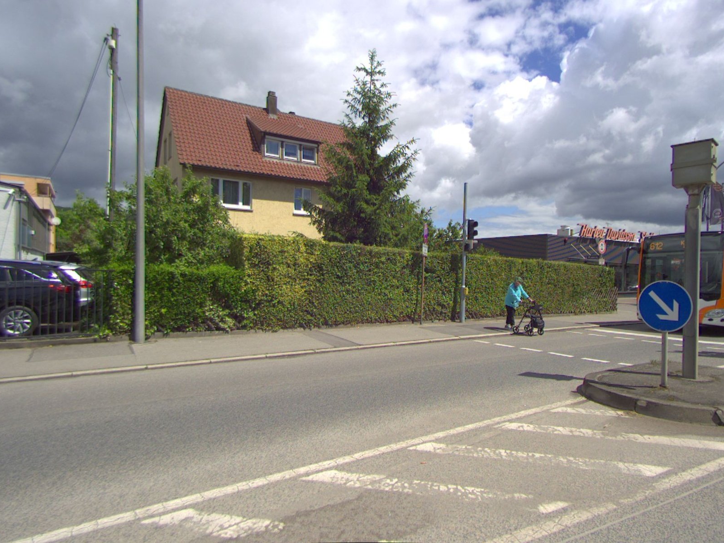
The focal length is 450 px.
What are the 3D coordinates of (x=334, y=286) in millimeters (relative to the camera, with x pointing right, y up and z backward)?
(-724, -364, -11574)

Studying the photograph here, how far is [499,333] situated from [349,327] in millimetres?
3869

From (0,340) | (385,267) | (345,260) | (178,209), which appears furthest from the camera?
(385,267)

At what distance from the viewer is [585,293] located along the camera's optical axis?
1836cm

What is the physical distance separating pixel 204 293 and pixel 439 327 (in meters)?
6.03

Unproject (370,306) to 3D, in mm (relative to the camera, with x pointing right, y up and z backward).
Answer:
(251, -926, -12306)

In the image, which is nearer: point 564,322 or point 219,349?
point 219,349

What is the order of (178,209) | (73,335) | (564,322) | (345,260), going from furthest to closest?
(564,322) > (345,260) > (178,209) > (73,335)

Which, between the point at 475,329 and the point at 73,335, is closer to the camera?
the point at 73,335

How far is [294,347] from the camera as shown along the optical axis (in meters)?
8.82

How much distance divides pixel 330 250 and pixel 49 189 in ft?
183

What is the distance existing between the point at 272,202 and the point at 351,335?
15793 millimetres

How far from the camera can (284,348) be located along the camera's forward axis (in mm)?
8584

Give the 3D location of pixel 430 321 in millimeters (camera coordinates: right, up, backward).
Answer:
(1980, -1400, -12823)

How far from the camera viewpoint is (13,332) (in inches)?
326

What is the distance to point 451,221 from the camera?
2658 cm

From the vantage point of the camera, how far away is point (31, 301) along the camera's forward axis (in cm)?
879

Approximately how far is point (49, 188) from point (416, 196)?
5120 centimetres

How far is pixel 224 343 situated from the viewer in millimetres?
8825

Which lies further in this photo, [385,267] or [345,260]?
[385,267]

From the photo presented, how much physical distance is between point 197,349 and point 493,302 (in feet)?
33.8

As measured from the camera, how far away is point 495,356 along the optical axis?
826 centimetres

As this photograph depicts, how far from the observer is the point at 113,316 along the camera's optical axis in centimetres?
889
